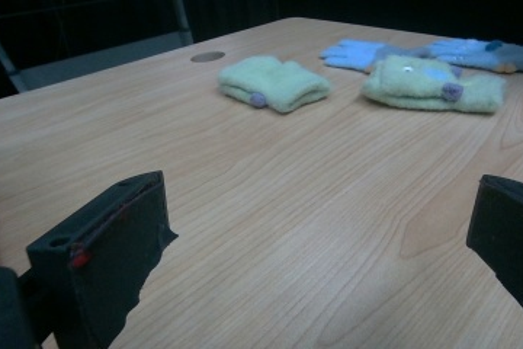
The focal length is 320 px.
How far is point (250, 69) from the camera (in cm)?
32.4
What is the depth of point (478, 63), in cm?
33.3
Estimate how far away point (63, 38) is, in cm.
125.9
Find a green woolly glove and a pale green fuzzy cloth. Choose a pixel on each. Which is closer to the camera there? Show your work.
Green woolly glove: pixel (265, 82), depth ≈ 30.4 cm
Pale green fuzzy cloth: pixel (411, 83), depth ≈ 26.6 cm
Comparison: 26.6 < 30.4
Answer: pale green fuzzy cloth
